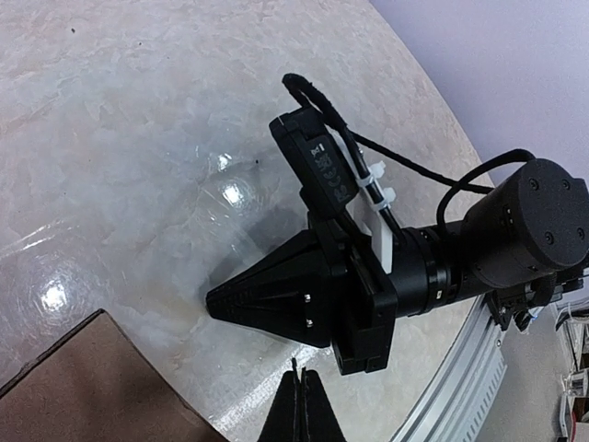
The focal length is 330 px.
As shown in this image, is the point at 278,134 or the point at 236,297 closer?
the point at 278,134

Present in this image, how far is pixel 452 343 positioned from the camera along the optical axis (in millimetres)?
320

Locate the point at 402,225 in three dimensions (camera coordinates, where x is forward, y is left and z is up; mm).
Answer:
(334, -114, -4)

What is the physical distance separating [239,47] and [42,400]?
33.7 cm

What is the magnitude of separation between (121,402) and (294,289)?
0.12 m

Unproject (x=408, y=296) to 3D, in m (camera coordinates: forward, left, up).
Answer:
(0.179, -0.066, -0.043)

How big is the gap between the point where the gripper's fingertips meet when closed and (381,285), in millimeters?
76

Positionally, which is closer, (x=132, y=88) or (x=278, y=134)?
(x=278, y=134)

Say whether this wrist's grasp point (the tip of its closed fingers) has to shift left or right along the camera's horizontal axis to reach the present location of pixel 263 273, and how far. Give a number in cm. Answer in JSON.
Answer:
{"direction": "left", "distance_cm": 2.0}

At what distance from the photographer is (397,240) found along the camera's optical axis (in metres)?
0.17

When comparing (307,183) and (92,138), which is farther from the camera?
(92,138)

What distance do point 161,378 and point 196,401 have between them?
27mm

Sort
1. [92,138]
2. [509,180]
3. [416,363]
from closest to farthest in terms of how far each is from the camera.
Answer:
1. [509,180]
2. [92,138]
3. [416,363]

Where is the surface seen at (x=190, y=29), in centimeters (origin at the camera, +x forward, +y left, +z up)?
(27.0, 10.3, 18.8)

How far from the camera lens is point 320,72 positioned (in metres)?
0.35

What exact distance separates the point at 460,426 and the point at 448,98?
1.878 feet

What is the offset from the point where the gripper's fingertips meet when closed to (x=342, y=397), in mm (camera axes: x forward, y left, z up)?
(135, -36, -88)

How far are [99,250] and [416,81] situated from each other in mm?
515

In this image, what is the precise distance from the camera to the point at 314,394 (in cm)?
7.6

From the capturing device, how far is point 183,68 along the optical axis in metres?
0.25

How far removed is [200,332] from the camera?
0.19 metres

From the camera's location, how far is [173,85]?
9.52 inches

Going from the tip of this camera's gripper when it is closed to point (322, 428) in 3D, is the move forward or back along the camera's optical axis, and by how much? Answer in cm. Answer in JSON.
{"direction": "back", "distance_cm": 3.2}

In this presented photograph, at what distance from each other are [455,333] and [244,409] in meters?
0.26

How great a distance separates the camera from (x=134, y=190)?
20.1 centimetres

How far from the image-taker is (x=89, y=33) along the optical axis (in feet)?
0.69

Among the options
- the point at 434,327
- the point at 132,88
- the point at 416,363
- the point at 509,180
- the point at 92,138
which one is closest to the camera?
the point at 509,180
